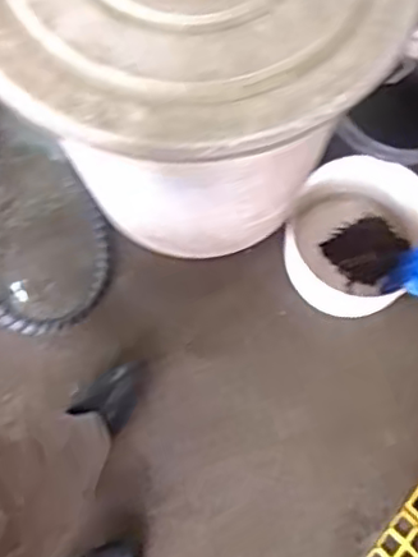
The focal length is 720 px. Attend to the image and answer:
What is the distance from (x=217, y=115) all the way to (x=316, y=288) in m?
0.75

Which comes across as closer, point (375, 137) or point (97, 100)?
point (97, 100)

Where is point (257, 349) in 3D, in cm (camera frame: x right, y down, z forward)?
(10.0, 13.7, 151.8)

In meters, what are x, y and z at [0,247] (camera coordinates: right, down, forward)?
(-0.434, -0.072, 1.575)

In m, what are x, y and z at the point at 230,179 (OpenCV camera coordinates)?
(0.031, -0.142, 1.036)

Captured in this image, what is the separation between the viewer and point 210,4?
33.95 inches

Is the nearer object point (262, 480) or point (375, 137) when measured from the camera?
point (375, 137)

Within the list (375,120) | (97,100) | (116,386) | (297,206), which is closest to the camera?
(97,100)

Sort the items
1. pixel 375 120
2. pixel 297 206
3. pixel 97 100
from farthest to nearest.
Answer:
pixel 297 206 → pixel 375 120 → pixel 97 100

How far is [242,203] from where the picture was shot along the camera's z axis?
3.972ft

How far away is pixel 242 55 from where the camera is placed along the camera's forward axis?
2.786 feet

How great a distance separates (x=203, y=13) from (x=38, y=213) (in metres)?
0.85

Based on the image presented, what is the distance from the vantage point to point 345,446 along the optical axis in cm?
147.3

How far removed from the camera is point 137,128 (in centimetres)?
81.7

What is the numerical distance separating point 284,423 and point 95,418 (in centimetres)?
39.7

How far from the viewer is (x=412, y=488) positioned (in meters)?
1.44

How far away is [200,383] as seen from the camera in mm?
1503

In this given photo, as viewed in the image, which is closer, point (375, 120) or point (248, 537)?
point (375, 120)

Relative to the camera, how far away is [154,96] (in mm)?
835

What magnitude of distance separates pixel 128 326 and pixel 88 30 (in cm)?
76.2

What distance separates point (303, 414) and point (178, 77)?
850 millimetres

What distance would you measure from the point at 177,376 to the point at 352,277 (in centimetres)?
40.8

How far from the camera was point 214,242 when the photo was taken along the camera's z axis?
1.47m
